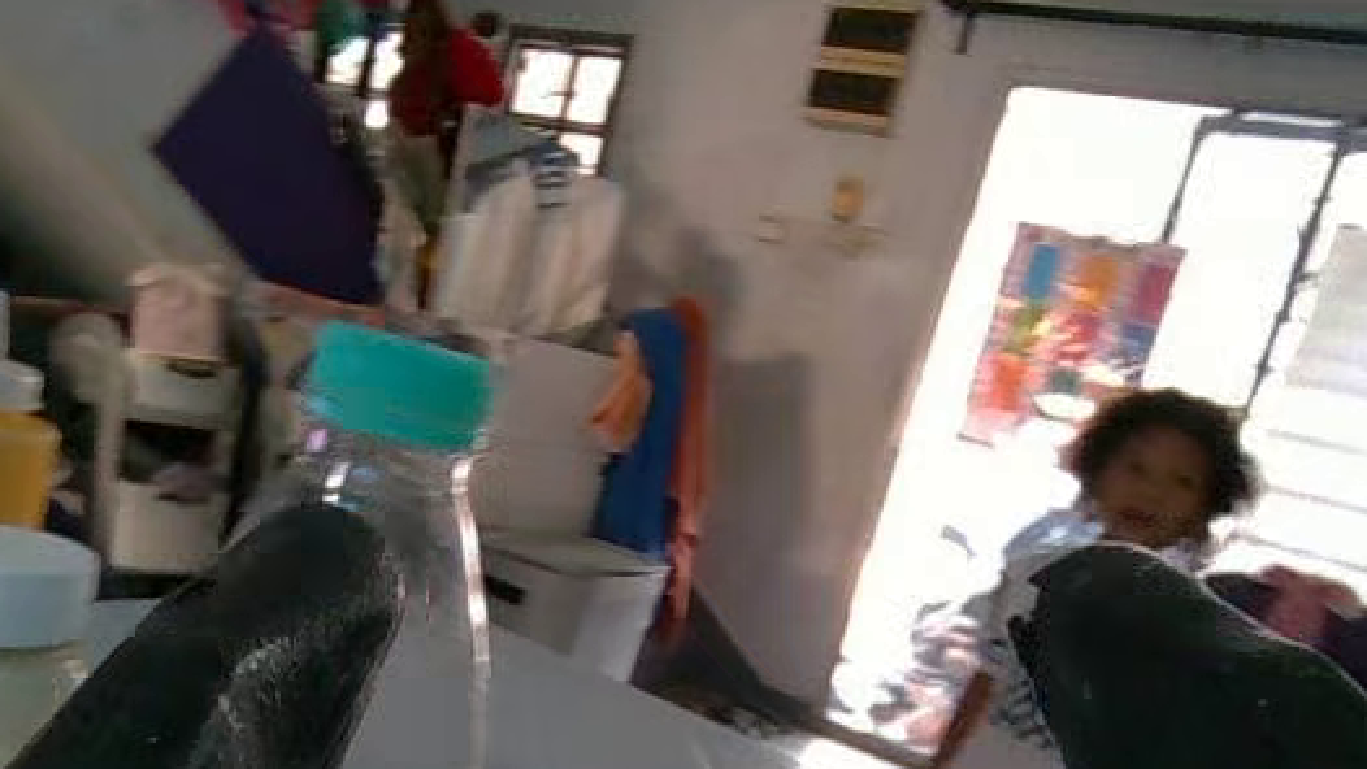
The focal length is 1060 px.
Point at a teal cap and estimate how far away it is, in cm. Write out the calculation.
Location: (378, 383)
Opposite edges: (311, 367), (488, 410)
Apparent size = sqrt((488 - 311)^2 + (410 - 367)^2) = 182 px
Real size ≈ 2.8 cm
Distance = focal length * real size / apparent size = 1060 * 2.8 / 182 = 16.3 cm
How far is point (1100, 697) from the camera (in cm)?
8.7
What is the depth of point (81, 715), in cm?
6.2
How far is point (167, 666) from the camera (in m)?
0.07
